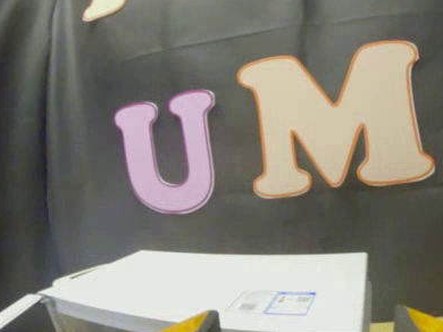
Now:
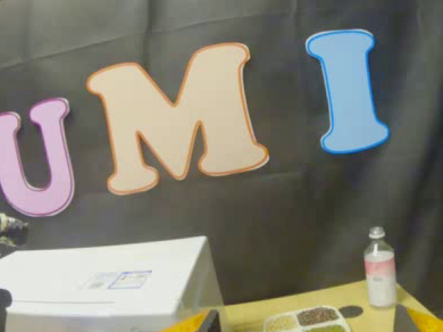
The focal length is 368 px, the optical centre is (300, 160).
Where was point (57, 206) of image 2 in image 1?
[192, 204]
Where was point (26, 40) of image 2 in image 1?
[166, 28]
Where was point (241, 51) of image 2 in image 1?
[409, 50]
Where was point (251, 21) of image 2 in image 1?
[416, 18]
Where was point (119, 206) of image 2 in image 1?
[263, 210]
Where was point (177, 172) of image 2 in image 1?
[333, 178]
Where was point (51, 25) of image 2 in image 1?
[193, 13]
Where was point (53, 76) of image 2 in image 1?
[197, 67]
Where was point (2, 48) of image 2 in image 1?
[139, 35]
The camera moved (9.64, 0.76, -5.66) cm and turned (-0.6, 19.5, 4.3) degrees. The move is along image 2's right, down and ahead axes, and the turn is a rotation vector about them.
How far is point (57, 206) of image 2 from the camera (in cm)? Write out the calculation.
Match in image 1: (192, 204)
Lens distortion: too large to triangulate
Estimated depth ~ 76.8 cm
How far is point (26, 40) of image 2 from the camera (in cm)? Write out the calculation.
Match in image 1: (166, 28)
Lens distortion: too large to triangulate
Estimated depth ~ 76.0 cm
